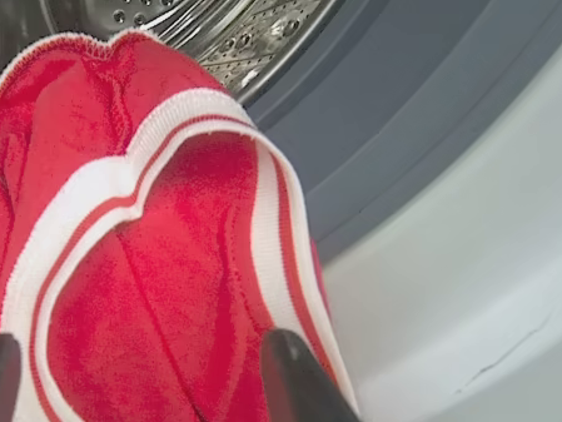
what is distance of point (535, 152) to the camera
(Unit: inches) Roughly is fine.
8
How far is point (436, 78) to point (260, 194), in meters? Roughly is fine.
0.06
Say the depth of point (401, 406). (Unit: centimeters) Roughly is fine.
21
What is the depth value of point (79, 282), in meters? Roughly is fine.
0.13
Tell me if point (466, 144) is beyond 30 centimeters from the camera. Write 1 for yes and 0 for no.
0
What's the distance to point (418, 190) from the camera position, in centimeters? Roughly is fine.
18
